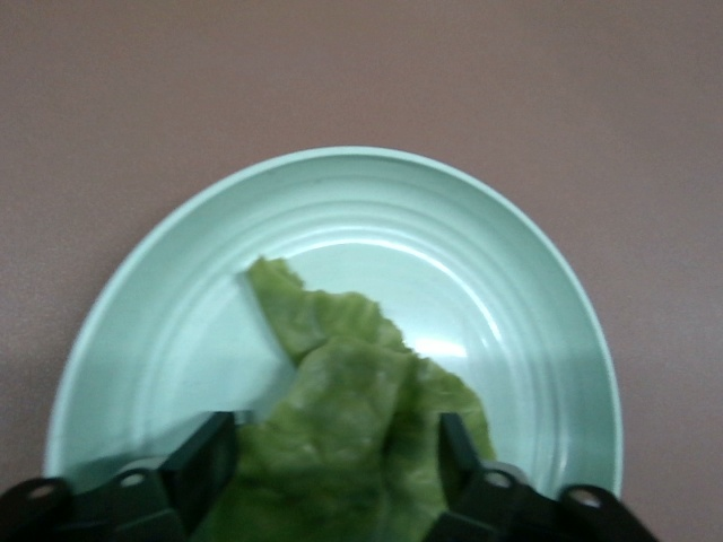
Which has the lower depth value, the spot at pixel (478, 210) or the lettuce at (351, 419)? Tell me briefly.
I'd say the lettuce at (351, 419).

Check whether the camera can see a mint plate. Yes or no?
Yes

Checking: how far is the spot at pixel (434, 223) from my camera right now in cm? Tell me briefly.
It's 18.6 centimetres away.

